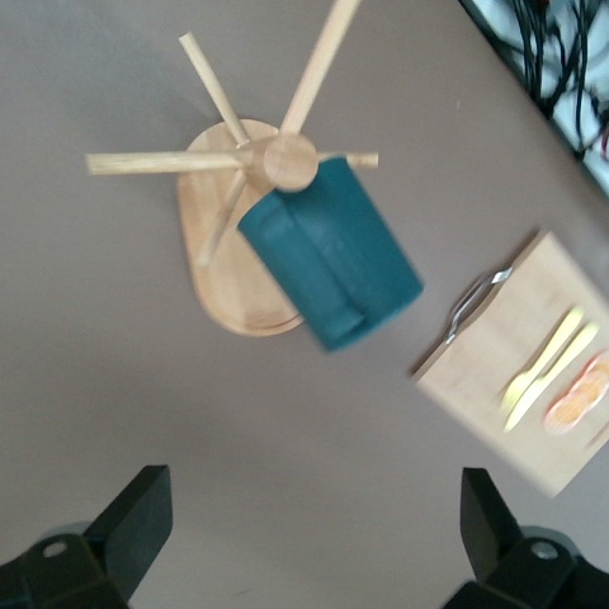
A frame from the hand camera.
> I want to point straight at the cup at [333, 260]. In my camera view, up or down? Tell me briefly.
Go up.
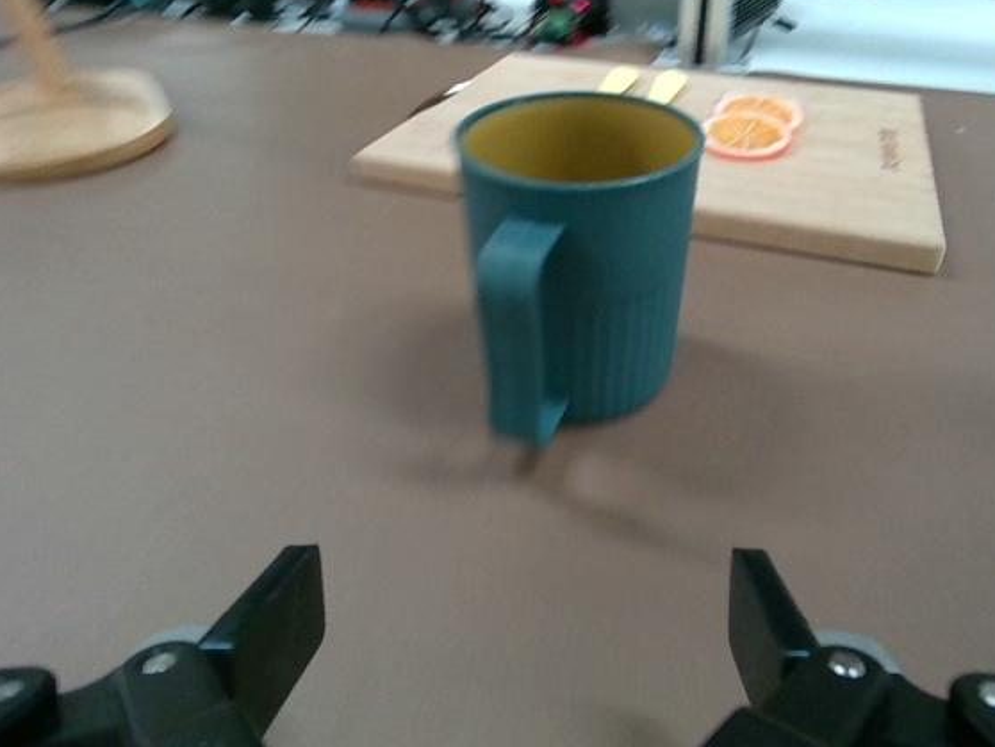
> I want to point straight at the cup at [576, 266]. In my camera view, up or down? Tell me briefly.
Go up.
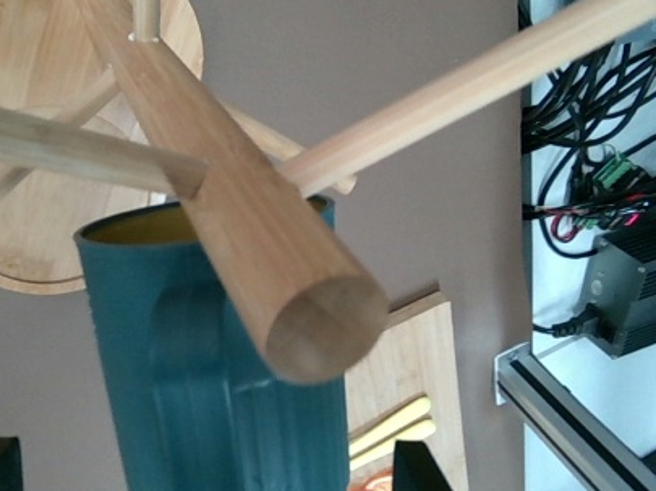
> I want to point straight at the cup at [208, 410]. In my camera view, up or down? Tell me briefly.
Go up.
